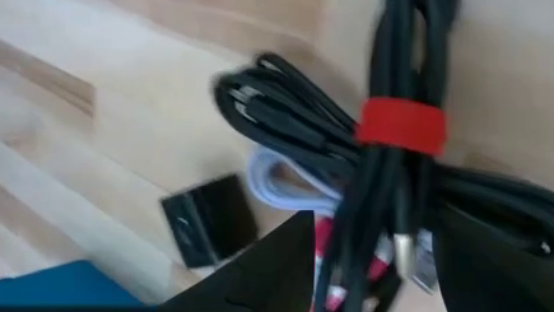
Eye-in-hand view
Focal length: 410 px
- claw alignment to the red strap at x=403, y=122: 0.8 centimeters to the right, 2.5 centimeters up.
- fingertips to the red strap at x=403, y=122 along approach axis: 1.8 centimeters.
